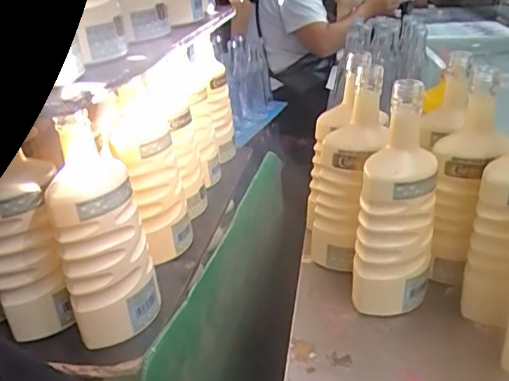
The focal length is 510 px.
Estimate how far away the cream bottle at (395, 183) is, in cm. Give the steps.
Endpoints: (411, 79), (385, 316)
True span ≈ 25.4 cm
Span in pixels = √((411 - 385)² + (316 - 79)²) = 238 px
Depth = focal length × true span / span in pixels = 510 × 25.4 / 238 = 54.4 cm
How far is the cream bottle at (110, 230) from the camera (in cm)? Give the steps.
Endpoints: (68, 115), (127, 340)
True span ≈ 22.6 cm
Span in pixels = √((127 - 68)² + (340 - 115)²) = 233 px
Depth = focal length × true span / span in pixels = 510 × 22.6 / 233 = 49.5 cm
